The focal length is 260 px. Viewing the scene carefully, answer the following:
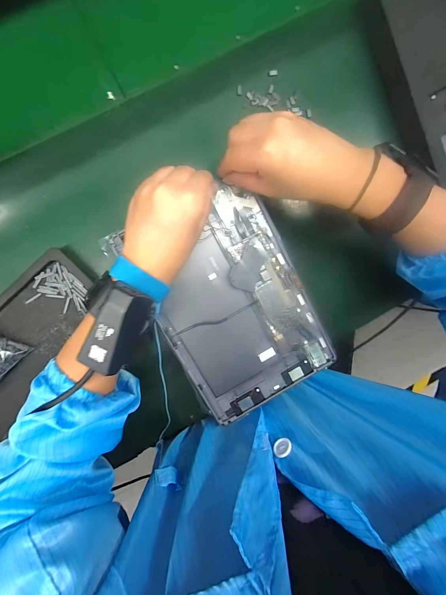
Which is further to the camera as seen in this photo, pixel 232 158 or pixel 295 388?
pixel 295 388

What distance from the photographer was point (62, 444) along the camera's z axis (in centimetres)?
21.3

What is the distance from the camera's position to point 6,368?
0.980 ft

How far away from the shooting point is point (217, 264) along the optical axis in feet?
0.99

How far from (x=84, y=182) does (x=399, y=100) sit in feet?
1.28

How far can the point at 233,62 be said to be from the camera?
31.4 centimetres

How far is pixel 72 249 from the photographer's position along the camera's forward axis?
31.7cm

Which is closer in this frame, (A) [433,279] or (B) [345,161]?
(B) [345,161]

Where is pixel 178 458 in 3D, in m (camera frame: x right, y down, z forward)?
(-0.052, 0.187, 0.307)

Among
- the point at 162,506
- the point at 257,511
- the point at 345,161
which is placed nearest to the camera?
the point at 257,511

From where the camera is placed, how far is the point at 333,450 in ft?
0.80

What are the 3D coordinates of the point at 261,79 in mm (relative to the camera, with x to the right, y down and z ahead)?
(47, -264, 321)

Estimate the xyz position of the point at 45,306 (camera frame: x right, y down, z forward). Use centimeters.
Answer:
(-20.8, 1.0, 31.0)

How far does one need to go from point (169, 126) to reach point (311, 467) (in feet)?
1.29

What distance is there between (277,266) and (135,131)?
23.0 centimetres

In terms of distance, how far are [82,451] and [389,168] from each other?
35.4cm

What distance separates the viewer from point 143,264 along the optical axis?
23.4 centimetres

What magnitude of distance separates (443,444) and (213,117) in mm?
406

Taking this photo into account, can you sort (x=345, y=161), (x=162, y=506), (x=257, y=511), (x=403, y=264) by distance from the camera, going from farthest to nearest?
(x=403, y=264) → (x=162, y=506) → (x=345, y=161) → (x=257, y=511)

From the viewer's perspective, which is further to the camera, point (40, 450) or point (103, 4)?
point (103, 4)

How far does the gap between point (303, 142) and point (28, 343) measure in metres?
0.36

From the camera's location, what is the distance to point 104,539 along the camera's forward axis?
8.12 inches

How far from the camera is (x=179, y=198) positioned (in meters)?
0.22
